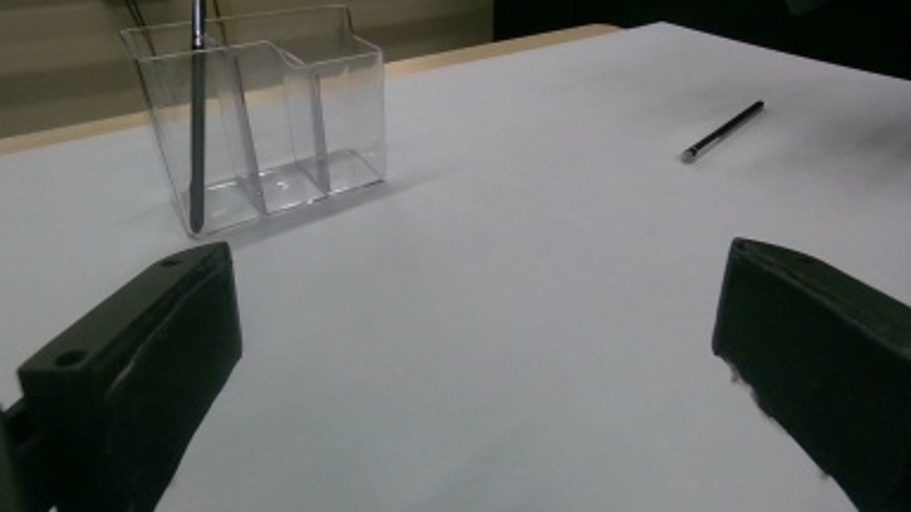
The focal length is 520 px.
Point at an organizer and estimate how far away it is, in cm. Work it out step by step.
Pixel: (290, 148)
Edge pixels: (156, 136), (379, 65)
Size in the image = √((379 − 156)² + (136 − 65)²) = 234 px
Real size ≈ 12.4 cm
Distance = focal length × real size ÷ size in the image = 520 × 12.4 ÷ 234 = 27.6 cm
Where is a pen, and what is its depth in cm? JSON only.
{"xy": [712, 138], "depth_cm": 39.0}
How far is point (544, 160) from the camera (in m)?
0.372
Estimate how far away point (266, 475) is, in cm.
17.8
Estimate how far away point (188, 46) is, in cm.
28.3
